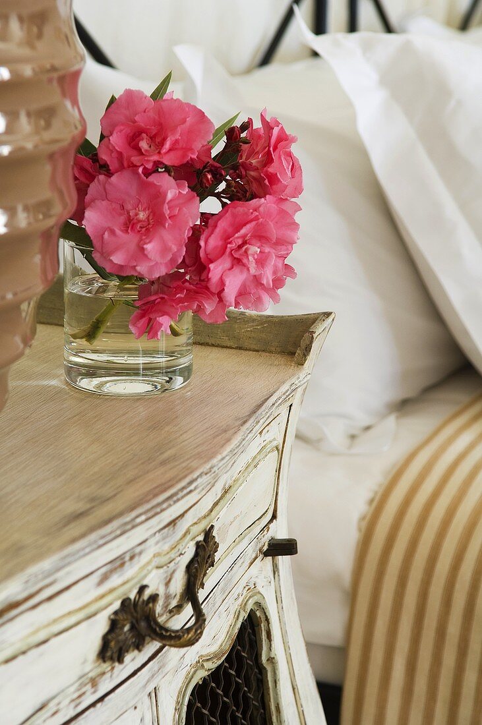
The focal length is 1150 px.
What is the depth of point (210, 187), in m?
0.728
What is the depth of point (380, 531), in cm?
107.6
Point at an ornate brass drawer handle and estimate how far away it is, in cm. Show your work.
Pixel: (144, 611)
Edges: (103, 661), (217, 550)
Apparent span = sqrt((217 - 103)^2 + (661 - 550)^2) = 159 px
Physical span ≈ 8.6 cm
Depth = focal length * physical span / apparent span = 1150 * 8.6 / 159 = 62.2 cm
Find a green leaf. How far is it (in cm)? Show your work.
Pixel: (84, 247)
Edges: (64, 222), (111, 281)
Apparent span = sqrt((111 - 64)^2 + (281 - 222)^2) = 75 px
Physical span ≈ 5.0 cm
Depth = focal length * physical span / apparent span = 1150 * 5.0 / 75 = 76.7 cm
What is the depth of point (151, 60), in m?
1.493
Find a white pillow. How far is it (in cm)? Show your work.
Pixel: (339, 252)
Edges: (272, 66), (391, 432)
Apparent span = sqrt((391 - 272)^2 + (432 - 66)^2) = 385 px
Physical span ≈ 42.4 cm
Depth = focal length * physical span / apparent span = 1150 * 42.4 / 385 = 126.6 cm
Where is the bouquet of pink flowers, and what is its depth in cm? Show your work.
Pixel: (170, 215)
Edges: (101, 118), (275, 302)
Apparent span = sqrt((275 - 101)^2 + (302 - 118)^2) = 253 px
Physical span ≈ 15.5 cm
Depth = focal length * physical span / apparent span = 1150 * 15.5 / 253 = 70.5 cm
